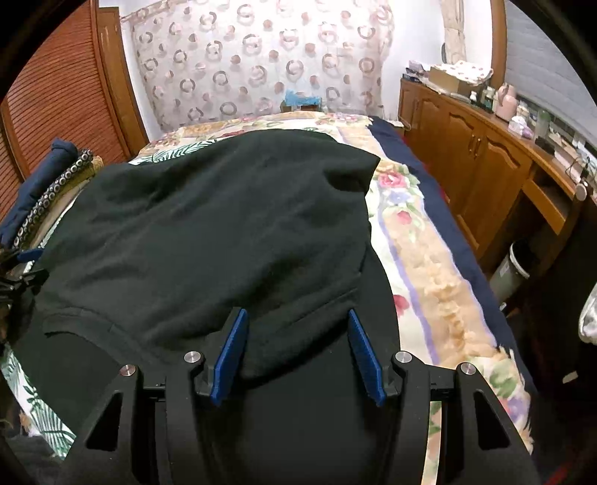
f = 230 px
the bed located at x=429, y=239 z-depth (centimetres)	52.7
less depth (the surface at x=324, y=238 vs the surface at x=272, y=87)	surface at x=324, y=238
measured depth of the surface at x=307, y=69 (centimetres)	146.2
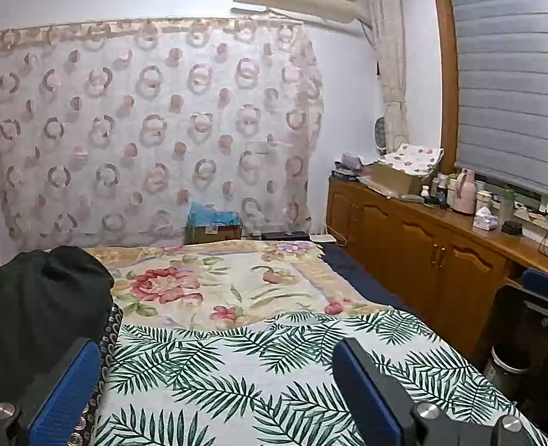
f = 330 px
the palm-leaf sheet located at x=224, y=433 z-depth (centimetres)	29.2
less depth (the wooden cabinet located at x=427, y=251 vs the folded dark garment located at x=20, y=320)	folded dark garment
measured depth of the surface at x=237, y=115 (centimetres)	208.3
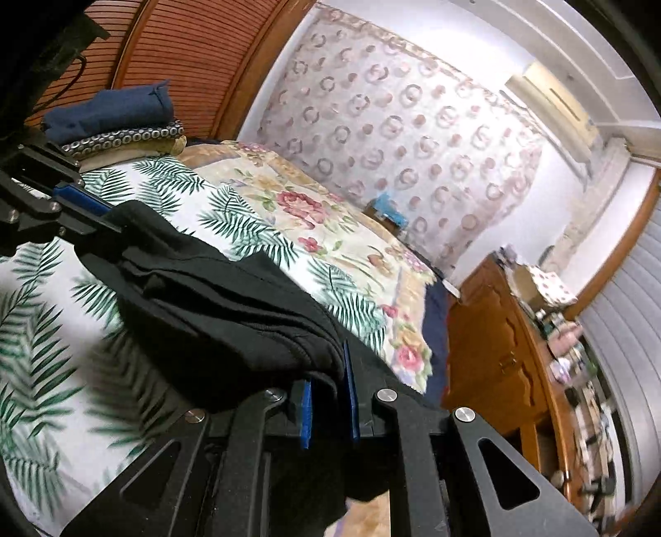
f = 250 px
the surface at x=395, y=333 z-depth (centimetres)	83.3
less depth (the surface at x=309, y=90 vs the surface at x=290, y=193)	surface at x=290, y=193
measured depth of the surface at x=421, y=134 (centimetres)	163.5
